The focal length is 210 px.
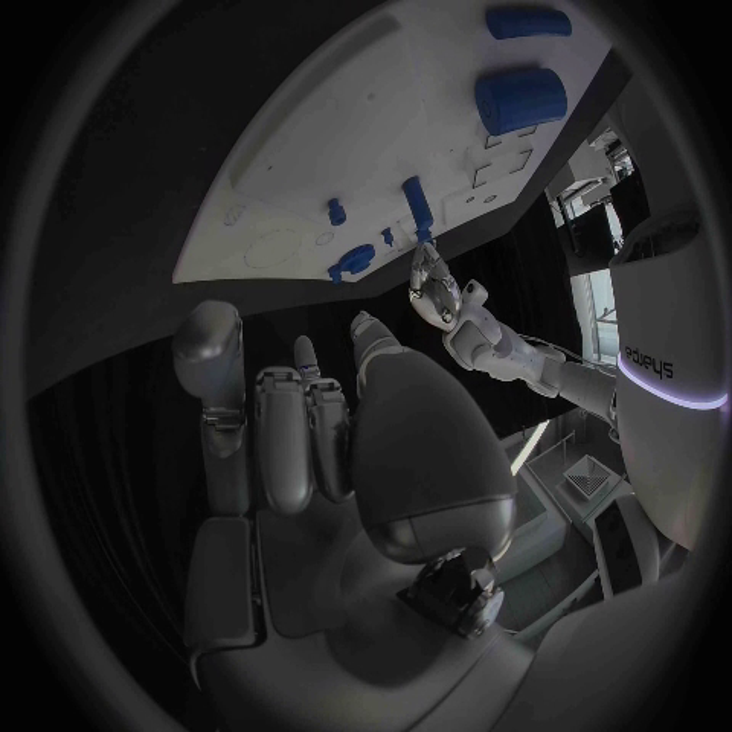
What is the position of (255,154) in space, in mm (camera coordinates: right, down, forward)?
(-55, -87, 75)

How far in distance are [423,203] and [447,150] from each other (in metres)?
0.055

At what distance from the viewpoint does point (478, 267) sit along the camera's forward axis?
1263 mm

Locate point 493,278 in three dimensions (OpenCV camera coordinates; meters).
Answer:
(0.949, -0.502, 1.247)

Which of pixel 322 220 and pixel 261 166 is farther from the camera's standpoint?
pixel 322 220

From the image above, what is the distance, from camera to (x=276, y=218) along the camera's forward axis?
149 millimetres

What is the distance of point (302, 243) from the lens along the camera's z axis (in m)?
0.209

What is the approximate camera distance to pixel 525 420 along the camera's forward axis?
47.56 inches

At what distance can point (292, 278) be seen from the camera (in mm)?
290

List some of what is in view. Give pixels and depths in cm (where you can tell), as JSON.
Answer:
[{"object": "board", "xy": [304, 166], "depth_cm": 9.7}, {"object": "cylinders", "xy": [519, 98]}]

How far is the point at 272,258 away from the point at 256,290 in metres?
0.084

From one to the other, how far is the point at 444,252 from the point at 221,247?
2.038 ft

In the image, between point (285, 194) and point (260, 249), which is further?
point (260, 249)

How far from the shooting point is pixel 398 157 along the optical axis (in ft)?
0.386

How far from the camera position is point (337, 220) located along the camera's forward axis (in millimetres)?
144

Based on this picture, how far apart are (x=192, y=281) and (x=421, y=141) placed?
0.222 metres

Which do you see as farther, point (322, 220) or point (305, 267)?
point (305, 267)

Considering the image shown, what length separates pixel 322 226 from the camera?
195mm
